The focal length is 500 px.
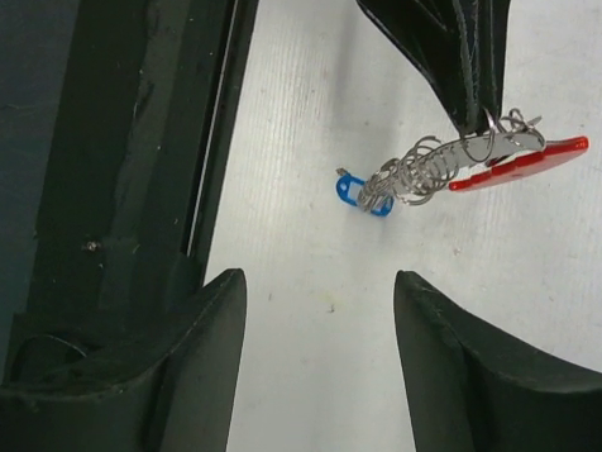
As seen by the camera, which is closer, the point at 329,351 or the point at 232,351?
the point at 232,351

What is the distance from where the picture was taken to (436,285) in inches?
14.92

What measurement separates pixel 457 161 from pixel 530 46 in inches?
9.18

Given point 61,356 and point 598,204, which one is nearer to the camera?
point 598,204

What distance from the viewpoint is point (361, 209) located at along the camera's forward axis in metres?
0.391

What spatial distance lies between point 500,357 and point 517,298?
0.318 meters

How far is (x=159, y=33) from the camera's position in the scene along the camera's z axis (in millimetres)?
425

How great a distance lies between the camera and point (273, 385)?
39.9cm

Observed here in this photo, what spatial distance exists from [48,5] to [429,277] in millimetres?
402

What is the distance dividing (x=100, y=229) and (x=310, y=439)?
244 millimetres

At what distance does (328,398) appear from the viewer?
39.1cm

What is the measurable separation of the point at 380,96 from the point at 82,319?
30.8 centimetres

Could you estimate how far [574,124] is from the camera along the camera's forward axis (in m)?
0.364

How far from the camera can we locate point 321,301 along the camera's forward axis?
394 mm

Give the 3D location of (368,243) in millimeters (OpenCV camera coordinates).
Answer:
(53, 14, 389)

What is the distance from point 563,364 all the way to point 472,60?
12.5 cm

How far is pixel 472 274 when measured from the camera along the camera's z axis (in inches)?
14.73

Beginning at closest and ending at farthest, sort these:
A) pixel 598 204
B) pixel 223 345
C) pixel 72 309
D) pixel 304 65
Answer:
pixel 223 345, pixel 598 204, pixel 304 65, pixel 72 309

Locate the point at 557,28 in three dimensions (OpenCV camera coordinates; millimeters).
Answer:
(197, -152, 368)

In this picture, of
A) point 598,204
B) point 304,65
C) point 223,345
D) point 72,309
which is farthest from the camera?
point 72,309

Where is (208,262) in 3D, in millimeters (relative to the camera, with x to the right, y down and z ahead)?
(-76, 30, 415)

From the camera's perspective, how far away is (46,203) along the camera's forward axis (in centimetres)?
43.8

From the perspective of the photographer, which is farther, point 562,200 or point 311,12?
point 311,12
